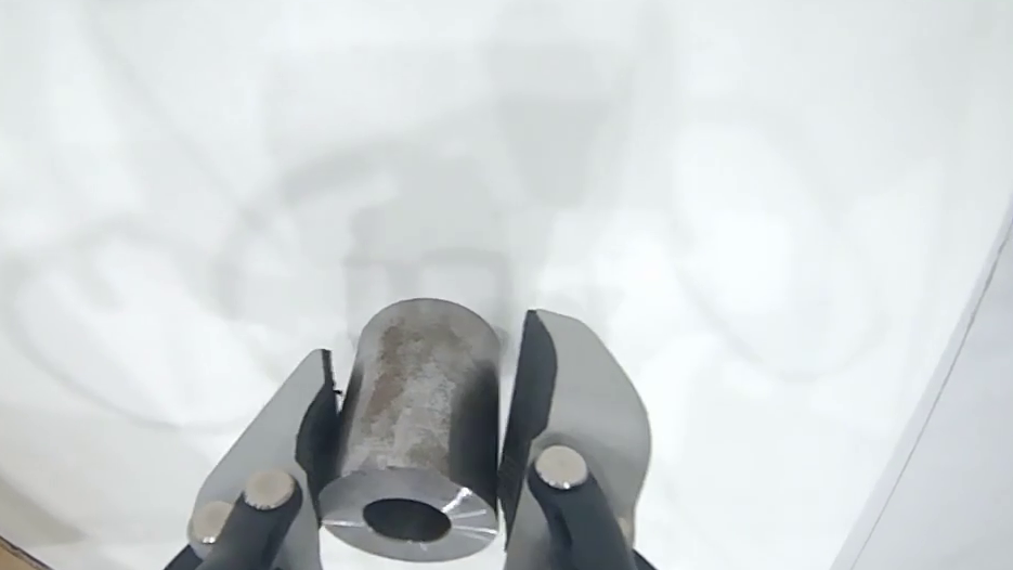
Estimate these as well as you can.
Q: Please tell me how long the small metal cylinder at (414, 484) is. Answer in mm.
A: Around 56 millimetres
